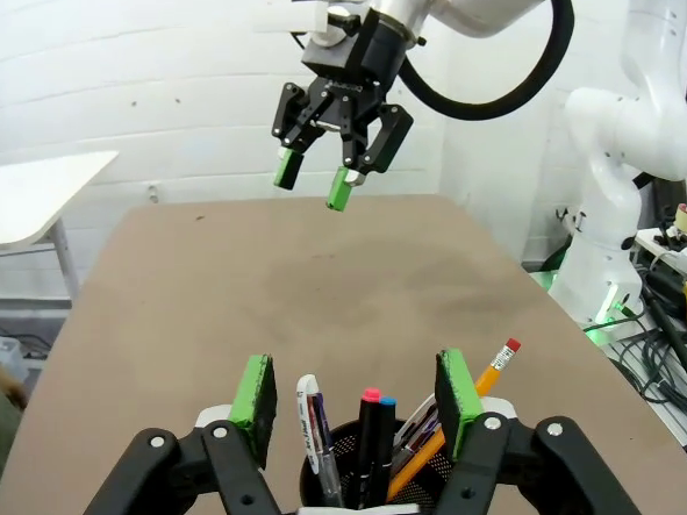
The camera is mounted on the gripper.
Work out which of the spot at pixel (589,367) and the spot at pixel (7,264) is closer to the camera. the spot at pixel (589,367)
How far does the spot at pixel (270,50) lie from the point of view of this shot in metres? 1.34 meters
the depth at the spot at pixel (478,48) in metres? 1.44 meters
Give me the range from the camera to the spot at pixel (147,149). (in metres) 1.41 meters
